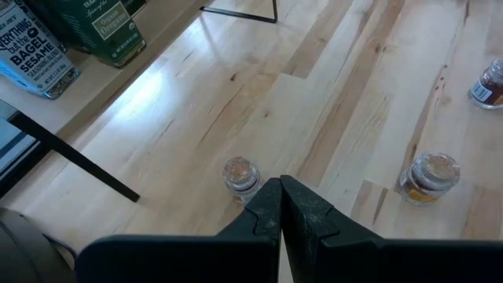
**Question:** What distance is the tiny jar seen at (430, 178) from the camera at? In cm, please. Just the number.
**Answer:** 24

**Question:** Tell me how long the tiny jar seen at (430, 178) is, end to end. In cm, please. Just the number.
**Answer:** 6

